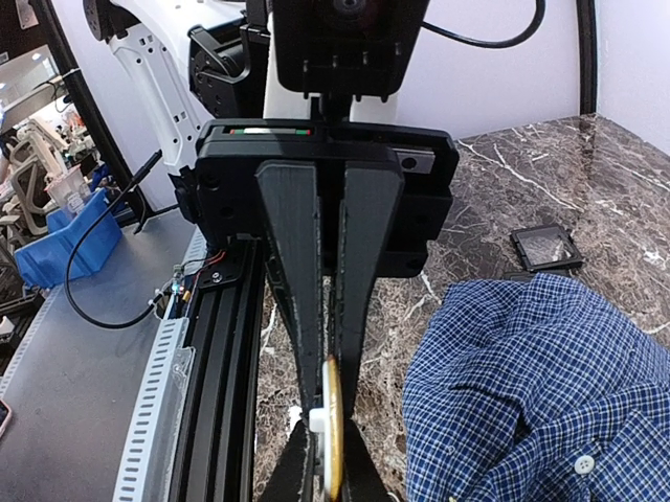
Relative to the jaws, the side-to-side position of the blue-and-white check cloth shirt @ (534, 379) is 128 millimeters to the right.
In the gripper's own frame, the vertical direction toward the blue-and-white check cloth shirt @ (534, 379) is down.
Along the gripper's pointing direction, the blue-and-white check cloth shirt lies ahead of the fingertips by 73 millimeters.
